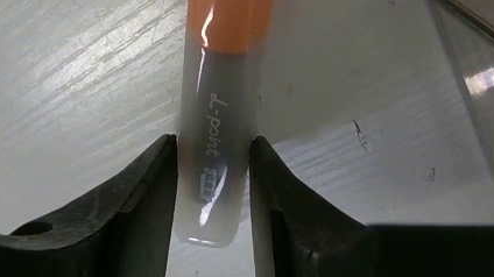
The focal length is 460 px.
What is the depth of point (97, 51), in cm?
14.5
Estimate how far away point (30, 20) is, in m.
0.14
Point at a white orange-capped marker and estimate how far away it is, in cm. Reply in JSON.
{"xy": [220, 80], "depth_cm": 13.0}
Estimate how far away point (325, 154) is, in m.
0.15
